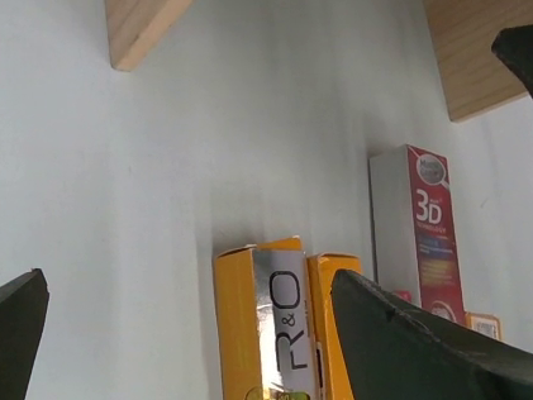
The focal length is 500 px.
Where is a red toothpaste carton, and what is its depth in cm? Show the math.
Location: (412, 206)
Edges: (374, 241), (454, 232)
Size in the image = √((454 - 374)² + (241 - 232)²) = 81 px
Actual size ≈ 6.7 cm
Depth = focal length × actual size / size in the image = 500 × 6.7 / 81 = 41.4 cm
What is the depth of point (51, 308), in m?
0.278
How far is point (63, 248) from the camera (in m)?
0.289
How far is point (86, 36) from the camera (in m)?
0.324
